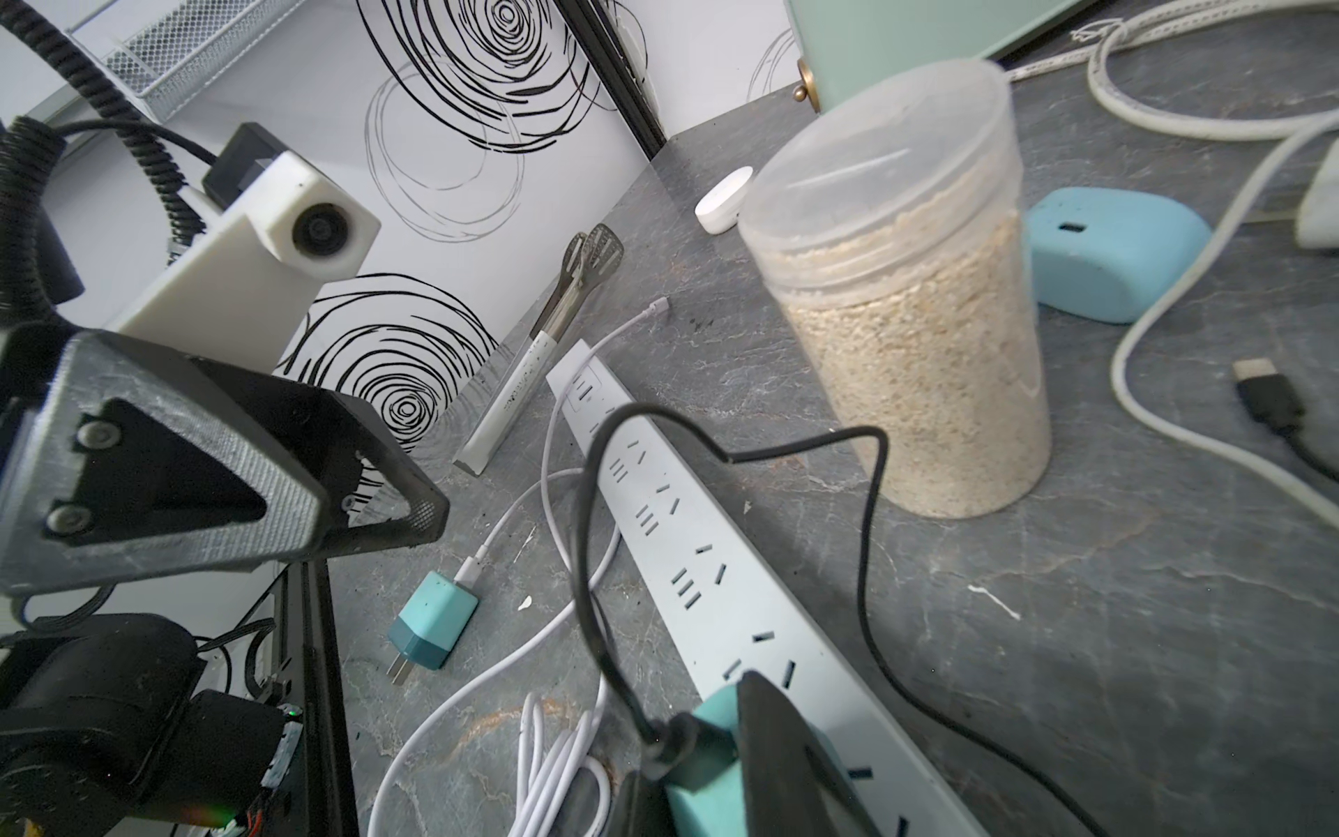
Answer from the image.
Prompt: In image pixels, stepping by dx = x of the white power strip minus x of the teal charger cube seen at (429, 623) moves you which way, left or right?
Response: right

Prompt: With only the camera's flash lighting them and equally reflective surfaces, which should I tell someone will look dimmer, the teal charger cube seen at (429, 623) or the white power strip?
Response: the teal charger cube

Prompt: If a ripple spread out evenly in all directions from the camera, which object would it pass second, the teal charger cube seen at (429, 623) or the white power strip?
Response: the teal charger cube

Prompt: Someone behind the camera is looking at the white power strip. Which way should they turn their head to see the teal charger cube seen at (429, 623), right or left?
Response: left

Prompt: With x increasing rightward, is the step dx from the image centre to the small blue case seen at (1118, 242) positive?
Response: yes

